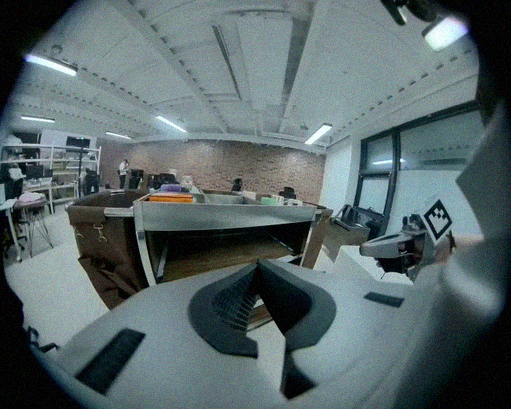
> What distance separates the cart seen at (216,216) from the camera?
It's about 0.34 m away.
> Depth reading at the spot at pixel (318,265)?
That's 1.74 m.
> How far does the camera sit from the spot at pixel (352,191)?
Estimated at 2.40 m.
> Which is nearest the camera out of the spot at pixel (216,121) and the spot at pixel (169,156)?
I'd say the spot at pixel (216,121).
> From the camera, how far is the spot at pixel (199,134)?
Depth: 3.31 m.
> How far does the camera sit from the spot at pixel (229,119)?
Looks like 2.83 m.
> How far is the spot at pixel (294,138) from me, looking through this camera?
Around 3.16 m.
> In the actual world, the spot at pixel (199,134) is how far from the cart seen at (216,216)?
I'd say 4.07 m.
